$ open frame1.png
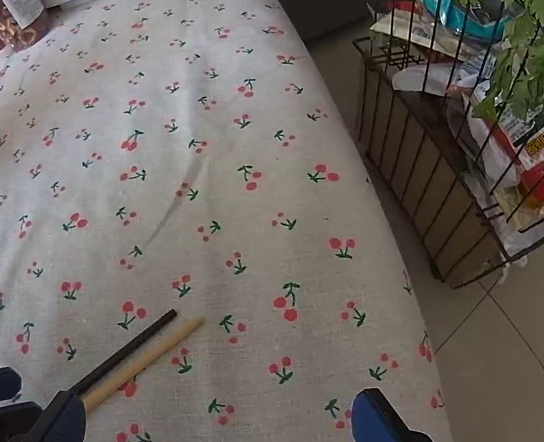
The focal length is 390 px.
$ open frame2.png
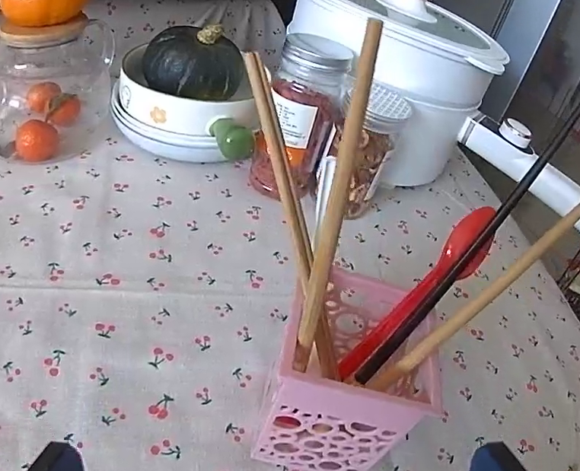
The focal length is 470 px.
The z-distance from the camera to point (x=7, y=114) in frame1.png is 27.4 cm.
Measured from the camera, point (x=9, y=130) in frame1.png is 26.5 cm away.
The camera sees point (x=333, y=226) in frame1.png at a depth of 20.0 cm.
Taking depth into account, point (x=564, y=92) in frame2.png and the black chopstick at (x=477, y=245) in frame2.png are 83.2 cm apart.
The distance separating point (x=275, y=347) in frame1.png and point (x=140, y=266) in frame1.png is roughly 8.5 cm.
